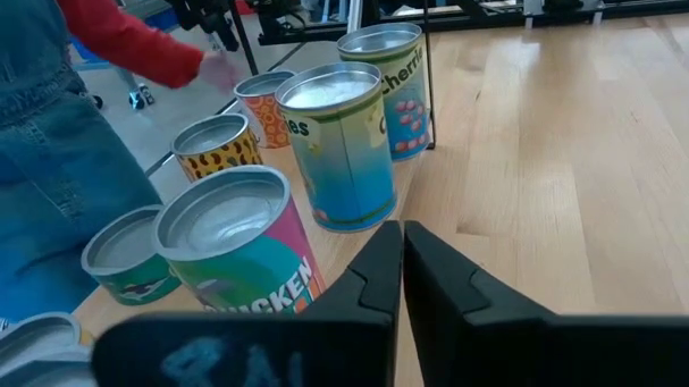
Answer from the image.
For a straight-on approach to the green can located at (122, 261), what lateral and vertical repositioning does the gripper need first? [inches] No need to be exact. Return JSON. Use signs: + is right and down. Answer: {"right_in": -7, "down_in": 3}
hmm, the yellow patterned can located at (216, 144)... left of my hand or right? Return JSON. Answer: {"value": "left"}
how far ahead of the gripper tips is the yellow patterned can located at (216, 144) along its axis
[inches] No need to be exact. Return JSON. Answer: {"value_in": 7}
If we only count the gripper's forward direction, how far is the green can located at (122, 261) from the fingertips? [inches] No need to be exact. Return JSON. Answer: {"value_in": 4}
